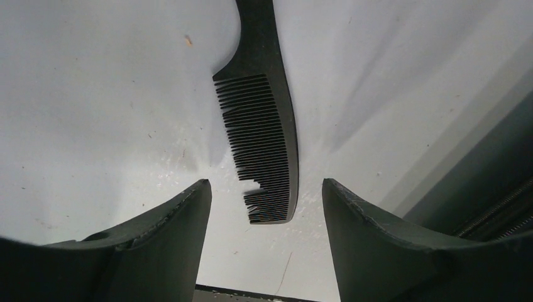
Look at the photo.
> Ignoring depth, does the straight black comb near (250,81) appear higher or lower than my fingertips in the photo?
Higher
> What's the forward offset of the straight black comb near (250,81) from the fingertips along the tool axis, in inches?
Approximately 1.0 inches
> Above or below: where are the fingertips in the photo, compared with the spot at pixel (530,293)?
Above
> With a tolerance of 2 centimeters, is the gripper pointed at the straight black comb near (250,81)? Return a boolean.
False
